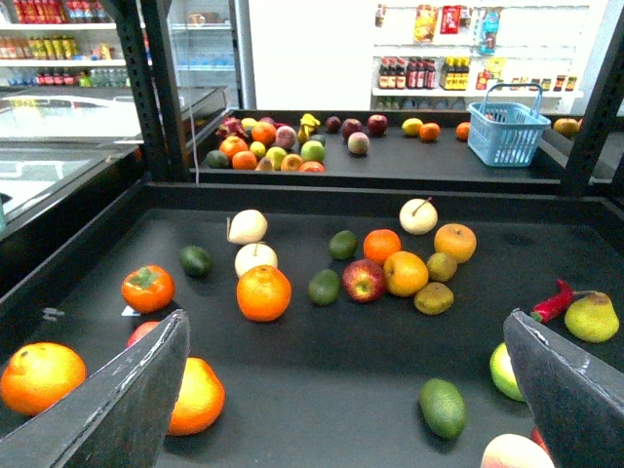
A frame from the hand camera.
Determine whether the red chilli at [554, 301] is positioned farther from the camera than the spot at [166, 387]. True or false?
True.
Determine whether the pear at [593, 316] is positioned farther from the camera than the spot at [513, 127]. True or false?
False.
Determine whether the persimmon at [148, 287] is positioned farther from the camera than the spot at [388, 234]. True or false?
False.
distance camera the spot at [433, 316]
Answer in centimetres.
70 centimetres.
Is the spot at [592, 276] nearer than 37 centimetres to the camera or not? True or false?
False.
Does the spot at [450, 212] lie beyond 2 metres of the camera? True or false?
False.
